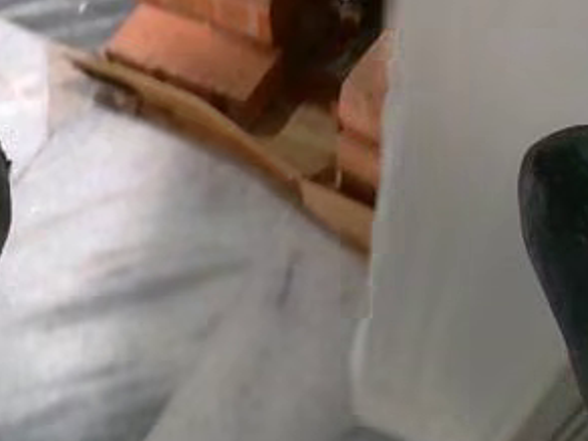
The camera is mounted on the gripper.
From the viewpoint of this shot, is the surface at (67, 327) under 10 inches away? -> no
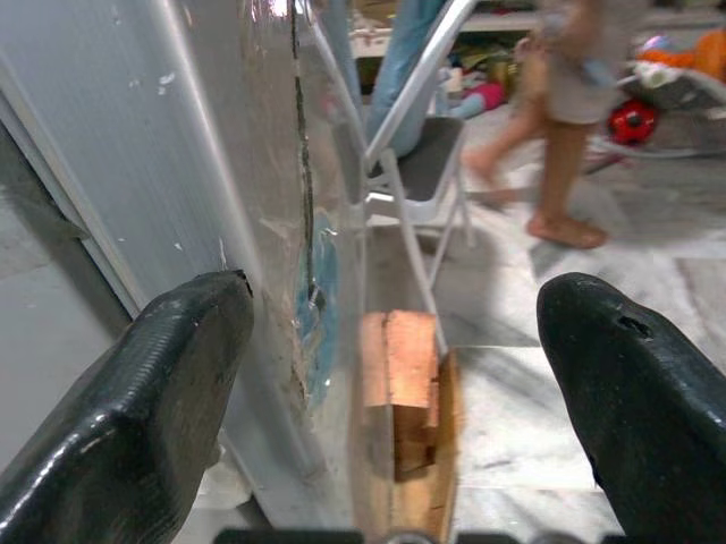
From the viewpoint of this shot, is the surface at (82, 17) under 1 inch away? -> no
